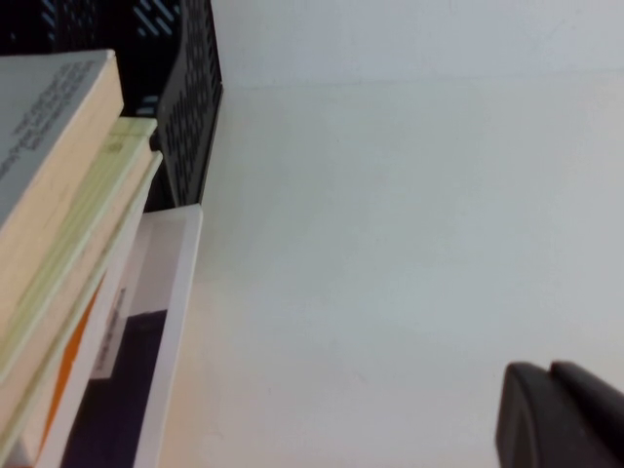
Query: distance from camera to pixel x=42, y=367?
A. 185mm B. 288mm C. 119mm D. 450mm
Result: A.
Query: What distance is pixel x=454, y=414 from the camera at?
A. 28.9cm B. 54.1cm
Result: A.
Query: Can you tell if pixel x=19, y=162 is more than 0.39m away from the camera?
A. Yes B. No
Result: B.
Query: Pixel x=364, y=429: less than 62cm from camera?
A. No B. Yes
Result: B.
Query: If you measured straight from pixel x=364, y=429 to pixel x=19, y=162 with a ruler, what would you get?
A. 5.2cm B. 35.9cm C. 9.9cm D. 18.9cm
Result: D.
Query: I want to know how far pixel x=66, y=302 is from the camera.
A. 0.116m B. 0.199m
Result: B.
